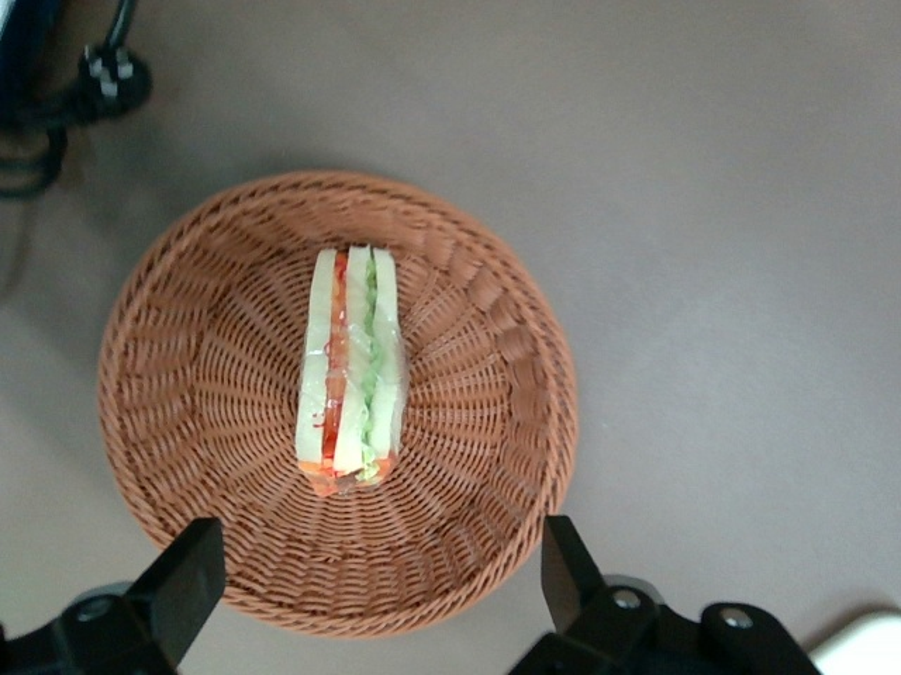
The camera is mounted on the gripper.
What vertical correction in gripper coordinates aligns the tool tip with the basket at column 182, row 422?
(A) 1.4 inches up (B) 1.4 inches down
B
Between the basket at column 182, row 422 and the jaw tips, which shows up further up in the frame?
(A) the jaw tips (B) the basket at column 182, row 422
B
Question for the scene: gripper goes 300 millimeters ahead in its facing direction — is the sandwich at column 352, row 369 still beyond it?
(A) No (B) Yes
A
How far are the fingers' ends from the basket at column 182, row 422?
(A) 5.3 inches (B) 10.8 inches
B
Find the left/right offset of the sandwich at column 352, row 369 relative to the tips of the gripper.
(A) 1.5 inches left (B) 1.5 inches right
A
